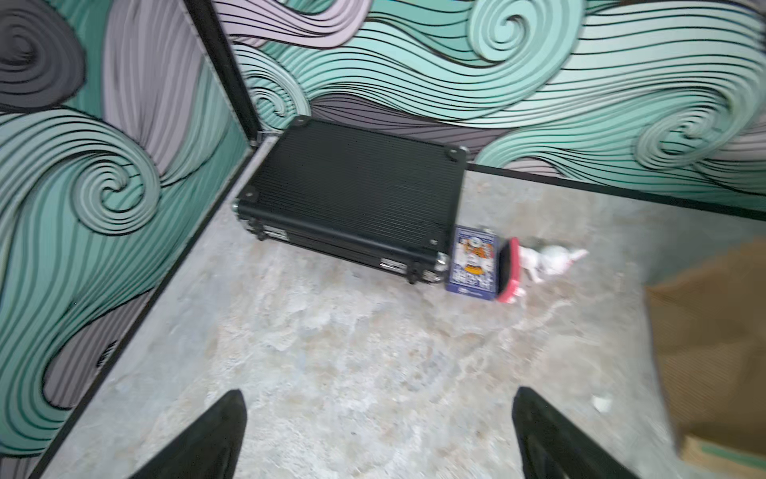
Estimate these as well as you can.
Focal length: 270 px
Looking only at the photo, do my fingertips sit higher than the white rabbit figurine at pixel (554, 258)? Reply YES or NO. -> NO
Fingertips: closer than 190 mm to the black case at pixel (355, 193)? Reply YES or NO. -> NO
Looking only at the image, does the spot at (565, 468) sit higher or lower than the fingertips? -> lower
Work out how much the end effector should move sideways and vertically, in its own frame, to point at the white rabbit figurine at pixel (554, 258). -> 22.5 cm to the right and 8.0 cm down
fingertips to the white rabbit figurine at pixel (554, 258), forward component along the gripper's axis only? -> about 23.4 cm
